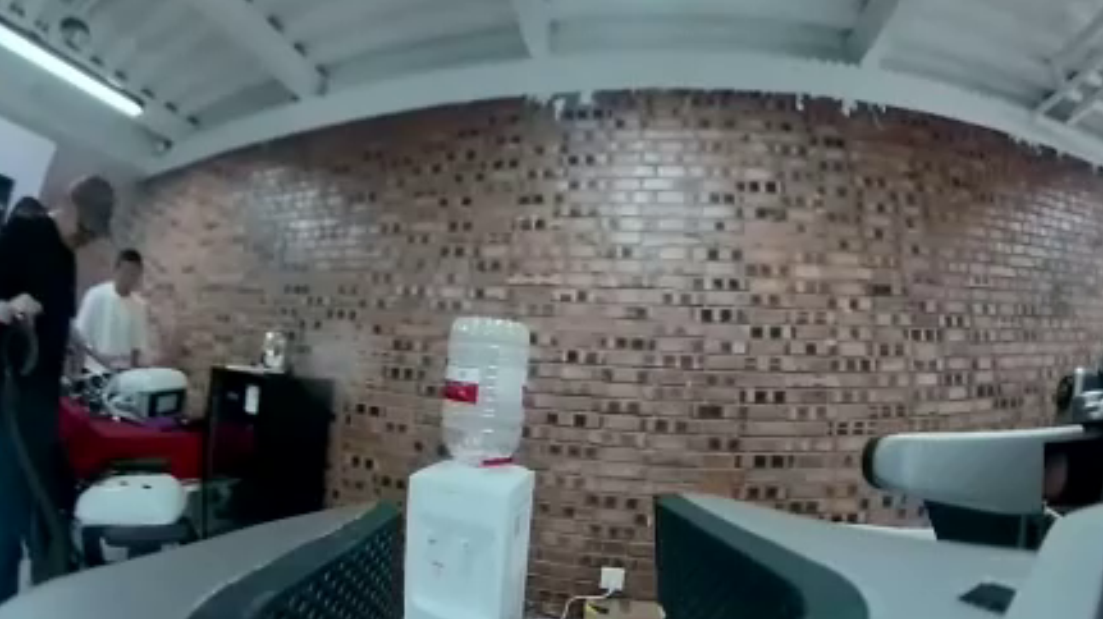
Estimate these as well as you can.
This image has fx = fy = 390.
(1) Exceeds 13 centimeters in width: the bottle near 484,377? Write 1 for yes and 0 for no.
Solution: 1
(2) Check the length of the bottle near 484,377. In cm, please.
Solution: 41.7
